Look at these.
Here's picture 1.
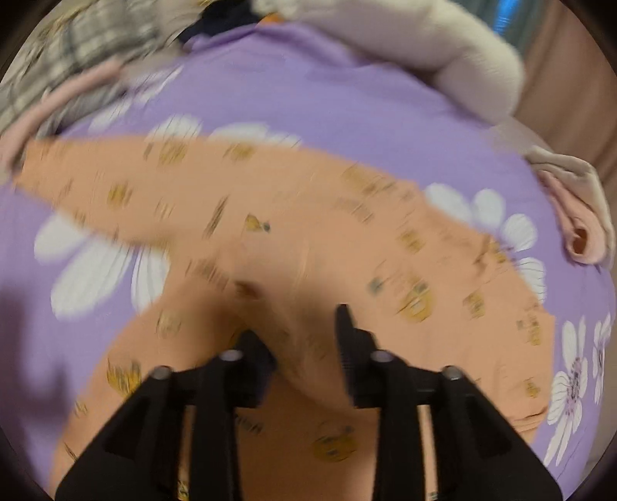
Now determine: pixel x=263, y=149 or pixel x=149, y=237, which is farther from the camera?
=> pixel x=263, y=149
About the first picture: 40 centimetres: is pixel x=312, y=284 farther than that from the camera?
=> nope
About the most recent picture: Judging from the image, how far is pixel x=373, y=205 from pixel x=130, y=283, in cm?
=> around 20.7 centimetres
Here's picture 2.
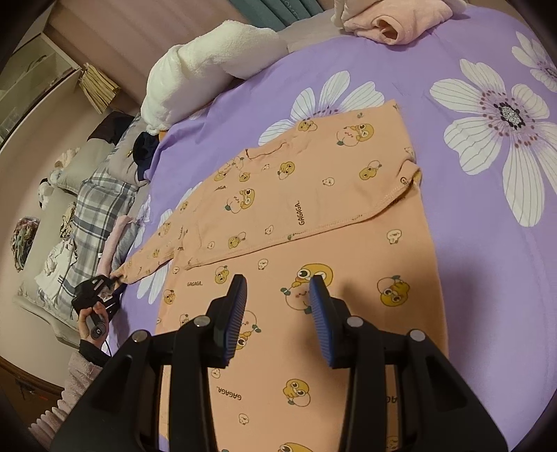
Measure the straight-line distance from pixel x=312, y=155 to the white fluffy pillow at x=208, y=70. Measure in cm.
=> around 34.8 centimetres
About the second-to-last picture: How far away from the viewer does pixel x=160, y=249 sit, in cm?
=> around 14.6 centimetres
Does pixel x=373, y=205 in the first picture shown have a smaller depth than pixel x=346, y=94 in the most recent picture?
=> yep
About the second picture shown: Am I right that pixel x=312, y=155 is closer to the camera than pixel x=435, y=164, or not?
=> nope
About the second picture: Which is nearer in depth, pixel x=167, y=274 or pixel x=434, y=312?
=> pixel x=434, y=312
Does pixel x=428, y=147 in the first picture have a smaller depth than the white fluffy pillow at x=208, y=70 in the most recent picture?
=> yep
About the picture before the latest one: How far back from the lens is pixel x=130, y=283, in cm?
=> around 12.8 centimetres
